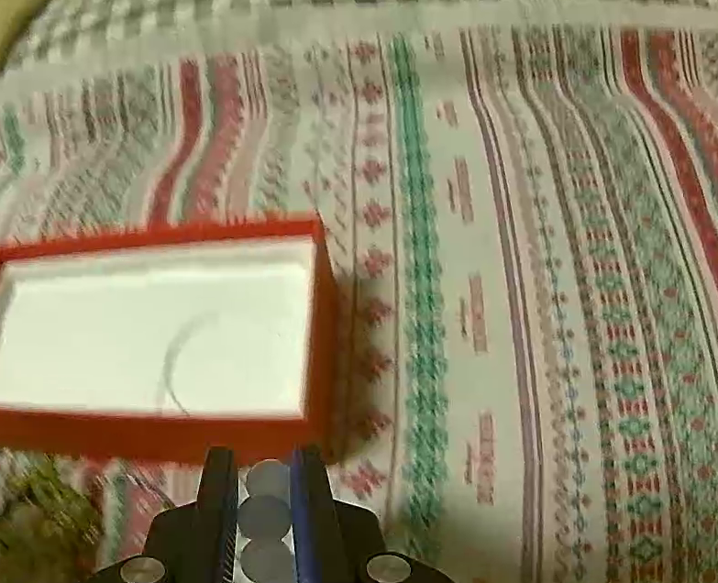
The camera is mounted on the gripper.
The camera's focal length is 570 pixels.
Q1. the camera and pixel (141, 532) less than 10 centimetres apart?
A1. no

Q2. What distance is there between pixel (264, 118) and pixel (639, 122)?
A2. 24.3 centimetres

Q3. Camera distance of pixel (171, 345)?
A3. 22.9 centimetres

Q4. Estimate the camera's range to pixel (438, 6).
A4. 35.6 centimetres

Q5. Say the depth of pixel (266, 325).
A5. 23.1 centimetres

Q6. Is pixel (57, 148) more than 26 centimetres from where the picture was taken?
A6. yes

